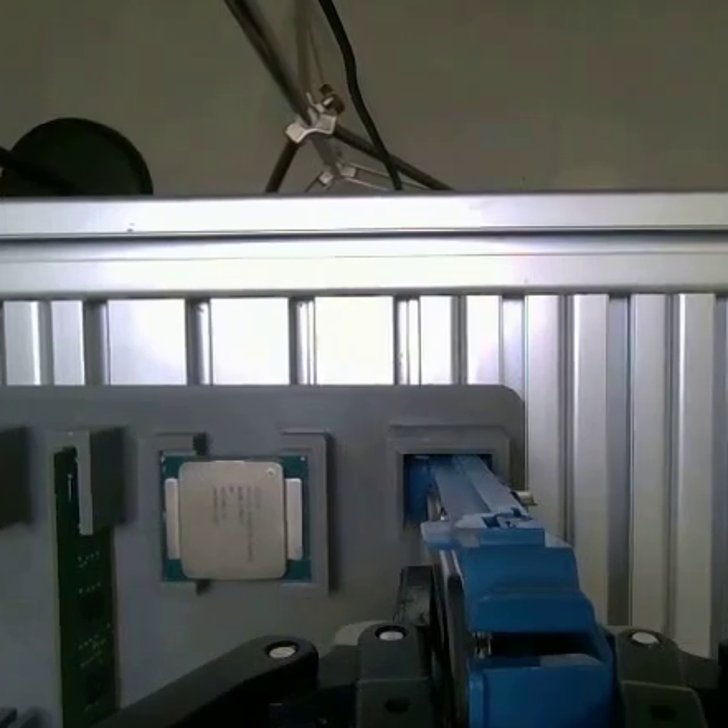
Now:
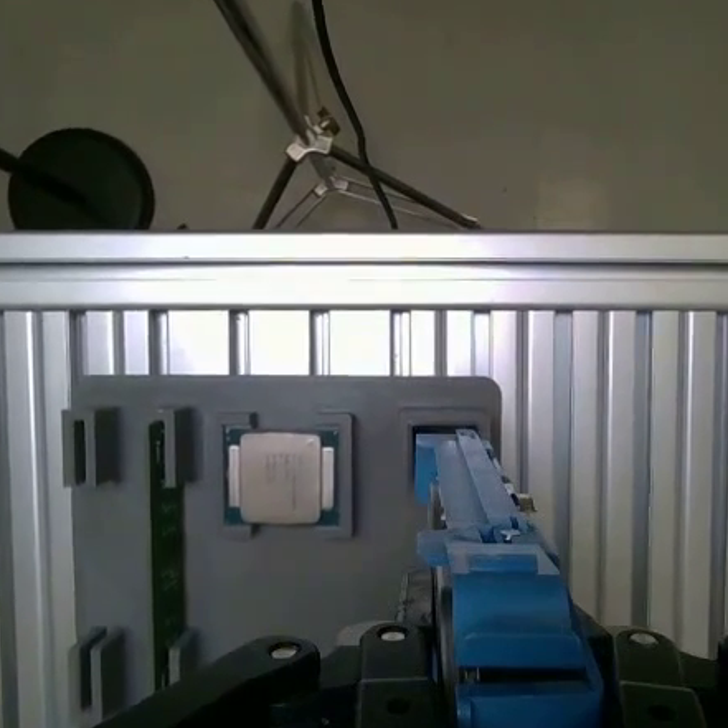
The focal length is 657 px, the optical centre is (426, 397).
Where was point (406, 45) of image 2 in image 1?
[418, 25]
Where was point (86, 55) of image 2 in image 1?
[81, 43]
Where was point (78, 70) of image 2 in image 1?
[73, 58]
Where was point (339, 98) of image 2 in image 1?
[346, 83]
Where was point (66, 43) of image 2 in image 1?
[60, 31]
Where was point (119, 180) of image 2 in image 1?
[115, 174]
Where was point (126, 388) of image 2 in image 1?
[37, 402]
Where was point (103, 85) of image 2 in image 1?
[98, 74]
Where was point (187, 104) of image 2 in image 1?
[186, 93]
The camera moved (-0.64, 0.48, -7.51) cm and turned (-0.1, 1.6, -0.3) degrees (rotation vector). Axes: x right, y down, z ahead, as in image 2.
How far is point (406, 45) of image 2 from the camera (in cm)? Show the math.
In image 1: (418, 25)
Lens distortion: small
With the camera's turn undone = (418, 25) rotated by (0.1, -1.6, 0.3) degrees = (402, 23)
Shift in y = 23 − 45 = -22 px
Pixels from centre = 23 − 397 = -374 px
Depth = (focal length × move down − pixels from centre × move ahead) ÷ shift = (657 × 0.48 − (-374) × (-7.51)) ÷ (-22) = (315.36 − 2808.74) ÷ (-22) = -2493.38 ÷ (-22) = 113.3 cm
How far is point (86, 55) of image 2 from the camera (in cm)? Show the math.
In image 1: (81, 43)
Lens distortion: small
With the camera's turn undone = (81, 43) rotated by (0.1, -1.6, 0.3) degrees = (59, 34)
Shift in x = 59 − 86 = -27 px
Pixels from centre = 59 − 426 = -367 px
Depth = (focal length × move right − pixels from centre × move ahead) ÷ shift = (657 × (-0.64) − (-367) × (-7.51)) ÷ (-27) = (-420.48 − 2756.17) ÷ (-27) = -3176.65 ÷ (-27) = 117.7 cm
